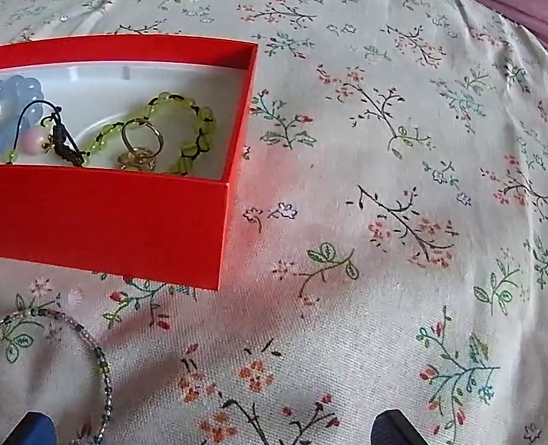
| depth to the floral bedspread located at (x=397, y=274) | 15.1 cm. |
| estimated depth of the red box located at (x=66, y=217) | 11.0 cm. |
| range to the point at (x=214, y=74) | 15.8 cm. |
| camera-nearest of the point at (x=505, y=122) and the point at (x=313, y=425) | The point at (x=313, y=425). |
| the point at (x=395, y=347) depth (from camera) | 13.2 cm. |
| sensor-to-point at (x=412, y=279) distance | 15.0 cm. |
